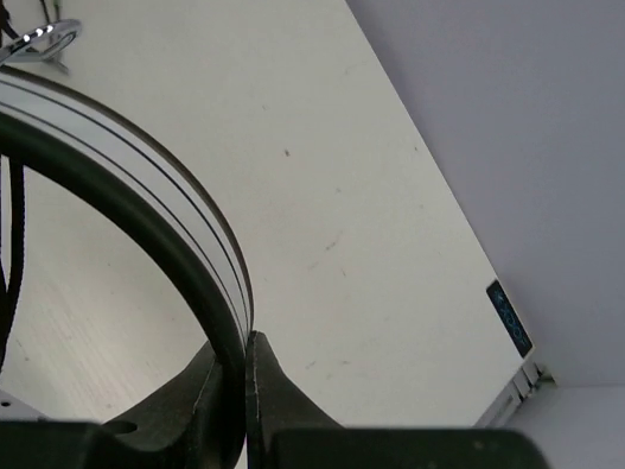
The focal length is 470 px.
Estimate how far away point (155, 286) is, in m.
0.415
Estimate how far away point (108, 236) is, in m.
0.406
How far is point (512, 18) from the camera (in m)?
0.487
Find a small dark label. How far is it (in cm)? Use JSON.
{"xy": [498, 297], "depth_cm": 63.1}
